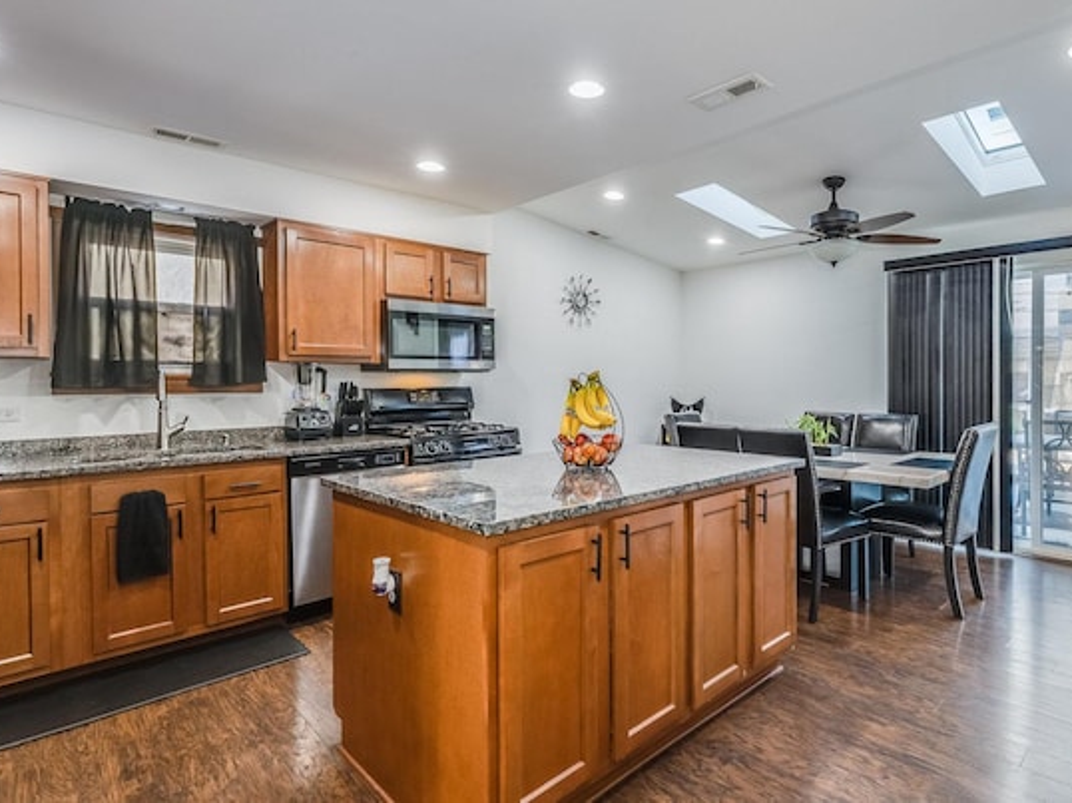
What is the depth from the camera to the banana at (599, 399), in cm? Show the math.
Edges: (593, 371), (607, 427)
Physical span parallel to the image plane ≈ 23.2 cm
Span in pixels = sqrt((607 - 593)^2 + (427 - 371)^2) = 58 px
Focal length ≈ 620 px
Depth = focal length * physical span / span in pixels = 620 * 23.2 / 58 = 248.0 cm
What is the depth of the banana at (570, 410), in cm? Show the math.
Edges: (577, 378), (568, 439)
Physical span parallel to the image plane ≈ 23.9 cm
Span in pixels = sqrt((577 - 568)^2 + (439 - 378)^2) = 62 px
Depth = focal length * physical span / span in pixels = 620 * 23.9 / 62 = 239.0 cm
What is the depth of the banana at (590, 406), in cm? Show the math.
Edges: (577, 390), (600, 429)
Physical span parallel to the image plane ≈ 17.8 cm
Span in pixels = sqrt((600 - 577)^2 + (429 - 390)^2) = 45 px
Depth = focal length * physical span / span in pixels = 620 * 17.8 / 45 = 245.2 cm
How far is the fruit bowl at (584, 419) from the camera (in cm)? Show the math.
Edges: (595, 370), (570, 468)
Physical span parallel to the image plane ≈ 39.3 cm
Span in pixels = sqrt((595 - 570)^2 + (468 - 370)^2) = 101 px
Depth = focal length * physical span / span in pixels = 620 * 39.3 / 101 = 241.2 cm
